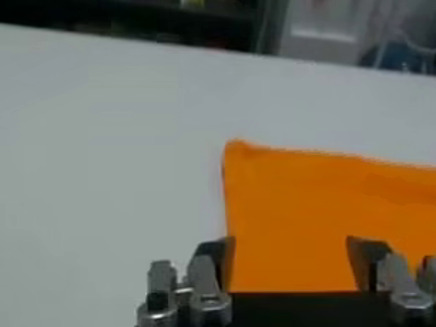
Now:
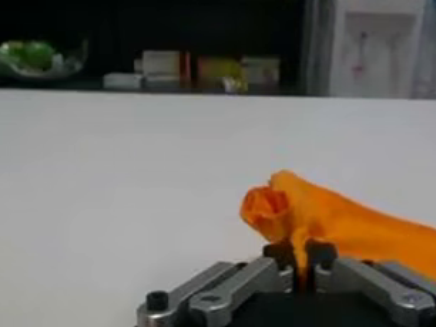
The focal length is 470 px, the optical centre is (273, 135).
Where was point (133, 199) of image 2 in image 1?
[67, 170]
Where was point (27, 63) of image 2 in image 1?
out of view
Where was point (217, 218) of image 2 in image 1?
[147, 197]
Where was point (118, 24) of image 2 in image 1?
out of view
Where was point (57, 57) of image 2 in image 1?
out of view
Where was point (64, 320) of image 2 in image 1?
out of view
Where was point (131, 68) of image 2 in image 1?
out of view
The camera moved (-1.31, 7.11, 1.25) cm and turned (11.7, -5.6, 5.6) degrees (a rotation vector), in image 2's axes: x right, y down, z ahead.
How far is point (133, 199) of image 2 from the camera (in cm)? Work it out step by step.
In image 1: (67, 170)
Lens distortion: small
Without the rotation = (67, 170) rotated by (-11.7, 5.6, -5.6) degrees = (122, 284)
Shift in y = 284 - 199 = 85 px
Pixels from centre = 284 - 135 = 149 px
Depth = (focal length * move down - pixels from centre * move ahead) / shift = (470 * 7.11 - 149 * 1.25) / 85 = (3341.7 - 186.25) / 85 = 3155.45 / 85 = 37.1 cm
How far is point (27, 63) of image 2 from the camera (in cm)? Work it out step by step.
In image 1: out of view, so can't triangulate
Depth: about 158.7 cm
